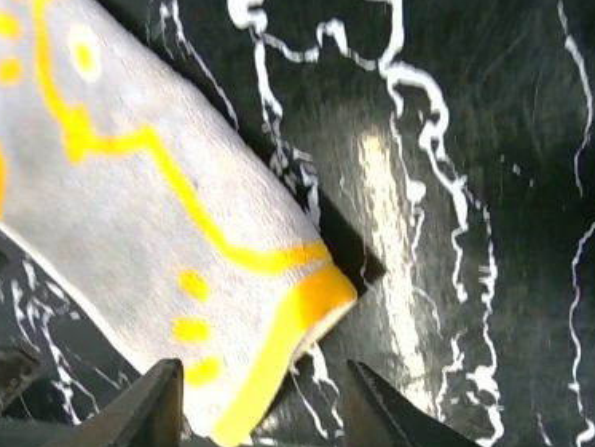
### How far would the fingers have to move in a straight line to touch the towel located at (93, 154) in cm? Tell me briefly.
16.2 centimeters from the fingertips.

